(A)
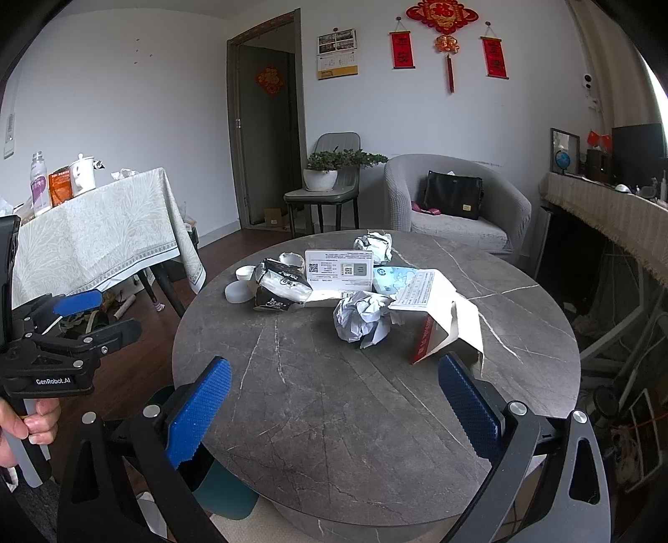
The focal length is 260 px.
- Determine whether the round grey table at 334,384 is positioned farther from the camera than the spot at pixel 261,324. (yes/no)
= no
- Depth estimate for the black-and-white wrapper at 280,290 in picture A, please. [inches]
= 9.7
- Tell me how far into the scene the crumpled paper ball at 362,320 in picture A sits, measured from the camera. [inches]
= 8.1
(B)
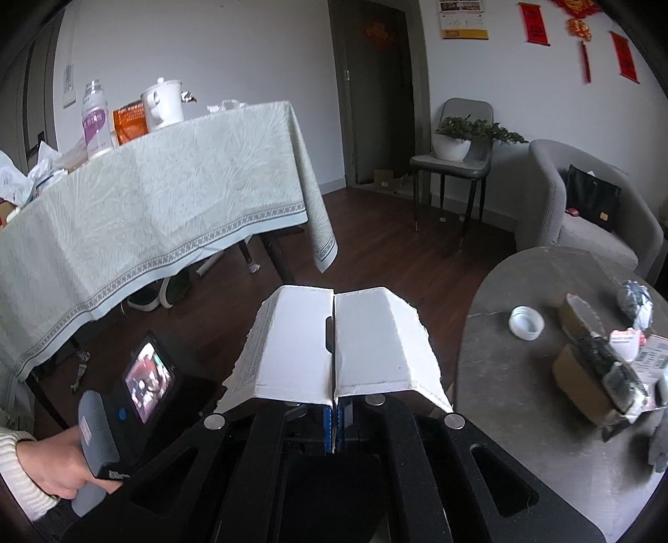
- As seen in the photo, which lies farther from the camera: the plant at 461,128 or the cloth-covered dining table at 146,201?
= plant
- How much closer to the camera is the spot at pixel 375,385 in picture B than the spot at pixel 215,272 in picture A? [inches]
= 60.7
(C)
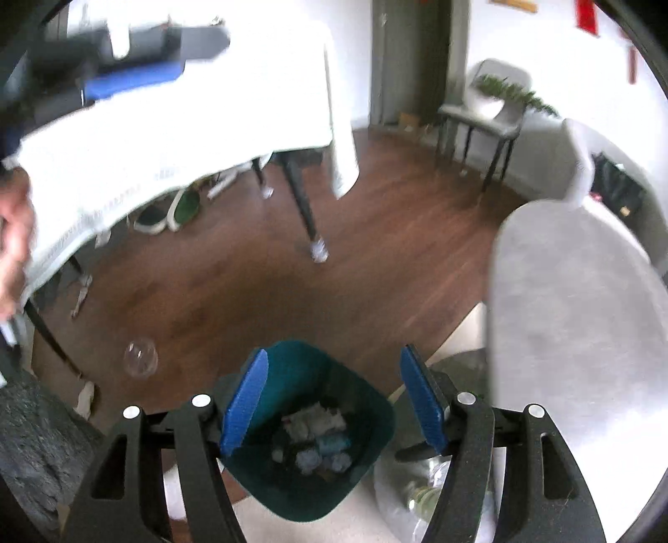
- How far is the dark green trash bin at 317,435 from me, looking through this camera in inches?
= 19.8
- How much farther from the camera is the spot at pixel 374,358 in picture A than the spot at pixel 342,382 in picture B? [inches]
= 5.0
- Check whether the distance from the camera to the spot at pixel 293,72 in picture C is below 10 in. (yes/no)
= no
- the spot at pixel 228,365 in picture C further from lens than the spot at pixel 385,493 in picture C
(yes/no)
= yes
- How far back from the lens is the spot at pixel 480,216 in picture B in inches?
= 57.1
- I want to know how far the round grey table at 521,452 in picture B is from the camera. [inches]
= 3.7
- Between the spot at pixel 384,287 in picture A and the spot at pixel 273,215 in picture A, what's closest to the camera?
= spot at pixel 384,287 in picture A
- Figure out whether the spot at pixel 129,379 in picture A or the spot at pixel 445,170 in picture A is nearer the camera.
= spot at pixel 129,379 in picture A
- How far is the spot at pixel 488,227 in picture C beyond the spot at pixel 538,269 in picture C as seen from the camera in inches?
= 34.6
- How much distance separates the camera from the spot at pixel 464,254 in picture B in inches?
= 48.1
